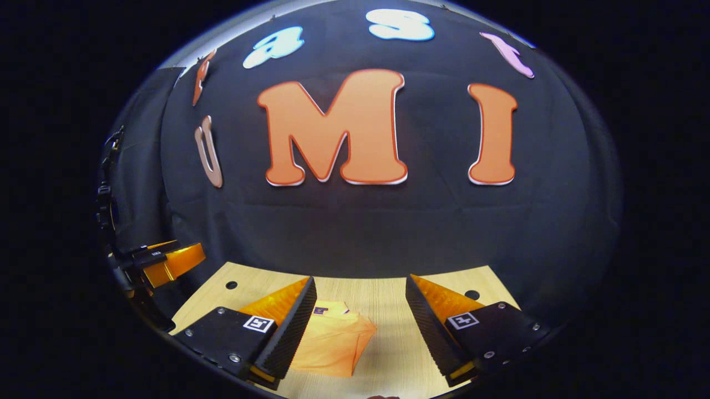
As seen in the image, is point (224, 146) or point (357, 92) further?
point (224, 146)

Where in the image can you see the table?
[388,305]

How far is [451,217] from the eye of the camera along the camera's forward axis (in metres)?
0.43

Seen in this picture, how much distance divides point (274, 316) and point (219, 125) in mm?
640

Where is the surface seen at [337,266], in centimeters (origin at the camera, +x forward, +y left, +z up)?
(55.0, 6.2, -23.4)

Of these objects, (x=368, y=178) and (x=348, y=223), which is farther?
(x=348, y=223)

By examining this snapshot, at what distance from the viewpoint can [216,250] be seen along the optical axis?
0.61 m

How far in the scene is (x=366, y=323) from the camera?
0.38 metres

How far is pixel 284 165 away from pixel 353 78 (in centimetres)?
30.1

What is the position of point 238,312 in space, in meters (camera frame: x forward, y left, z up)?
(0.066, 0.067, -0.071)

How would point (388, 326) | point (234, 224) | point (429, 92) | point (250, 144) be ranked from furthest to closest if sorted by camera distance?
point (234, 224)
point (250, 144)
point (388, 326)
point (429, 92)

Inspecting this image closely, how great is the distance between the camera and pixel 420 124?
0.34 metres

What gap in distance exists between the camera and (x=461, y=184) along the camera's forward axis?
38.6cm

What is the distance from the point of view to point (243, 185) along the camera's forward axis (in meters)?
0.47

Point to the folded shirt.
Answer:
(333,338)

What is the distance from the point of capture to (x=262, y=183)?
1.505 ft

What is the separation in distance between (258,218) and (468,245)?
0.67m

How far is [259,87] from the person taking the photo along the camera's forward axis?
1.111 feet

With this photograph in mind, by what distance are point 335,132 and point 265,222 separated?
1.230 ft
